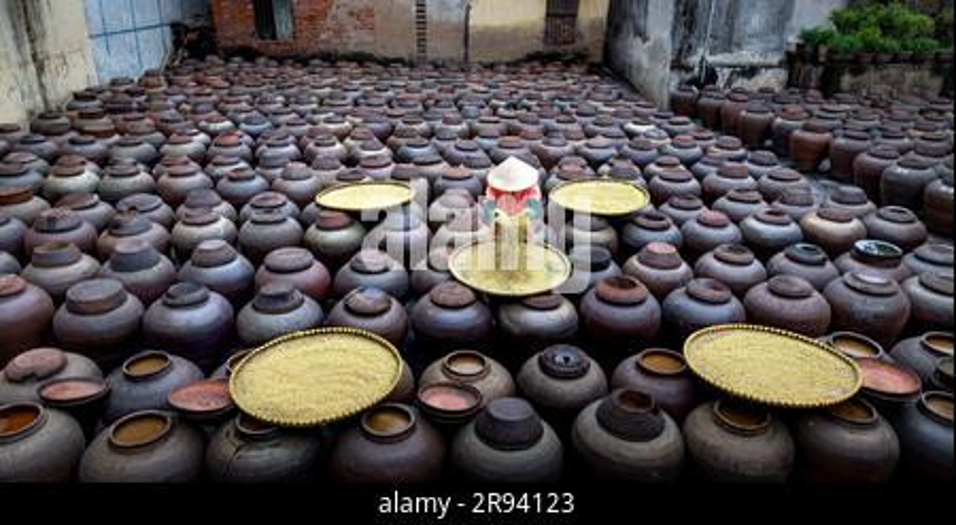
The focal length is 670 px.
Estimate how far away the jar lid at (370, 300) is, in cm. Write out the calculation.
Edge pixels: (343, 302), (391, 301)
Real size ≈ 32.9 cm
Apparent size = √((391 - 343)² + (302 - 301)²) = 48 px
Depth = focal length · real size / apparent size = 670 · 32.9 / 48 = 459.2 cm
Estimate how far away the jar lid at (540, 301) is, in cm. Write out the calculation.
Edge pixels: (521, 304), (564, 300)
Real size ≈ 29.8 cm
Apparent size = √((564 - 521)² + (304 - 300)²) = 43 px
Depth = focal length · real size / apparent size = 670 · 29.8 / 43 = 464.3 cm
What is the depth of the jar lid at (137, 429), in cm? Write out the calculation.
Edge pixels: (108, 437), (173, 421)
Real size ≈ 34.2 cm
Apparent size = √((173 - 108)² + (437 - 421)²) = 67 px
Depth = focal length · real size / apparent size = 670 · 34.2 / 67 = 342.0 cm
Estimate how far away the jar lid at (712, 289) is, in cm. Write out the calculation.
Edge pixels: (685, 287), (733, 294)
Real size ≈ 34.2 cm
Apparent size = √((733 - 685)² + (294 - 287)²) = 49 px
Depth = focal length · real size / apparent size = 670 · 34.2 / 49 = 467.6 cm
